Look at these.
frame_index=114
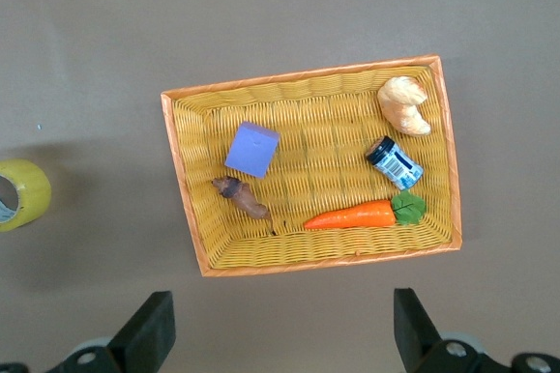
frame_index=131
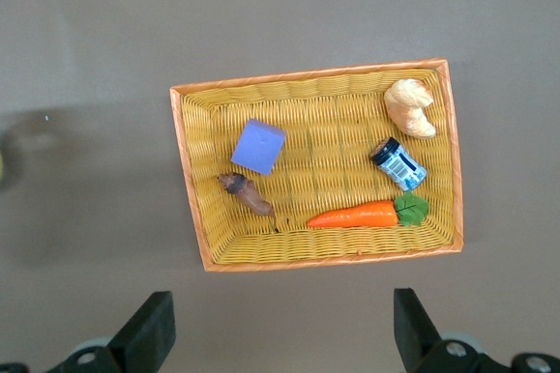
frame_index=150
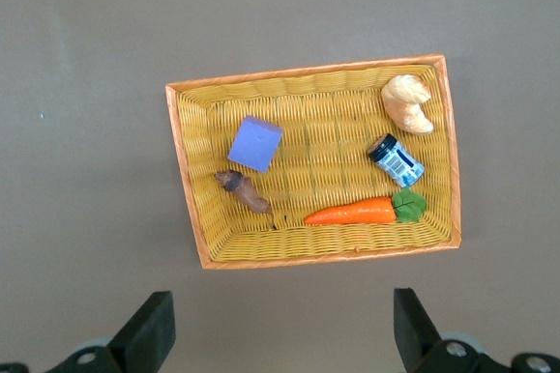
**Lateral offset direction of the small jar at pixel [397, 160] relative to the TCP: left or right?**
Right.

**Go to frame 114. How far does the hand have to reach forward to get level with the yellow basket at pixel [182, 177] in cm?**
37.2 cm.

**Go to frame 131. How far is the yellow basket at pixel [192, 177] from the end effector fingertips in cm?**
41.0 cm.

